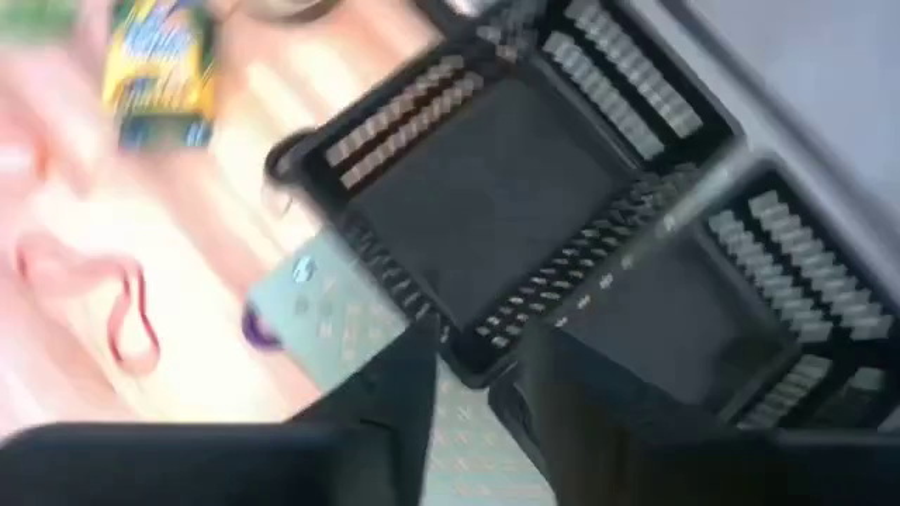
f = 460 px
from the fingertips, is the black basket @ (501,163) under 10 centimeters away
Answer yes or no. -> no
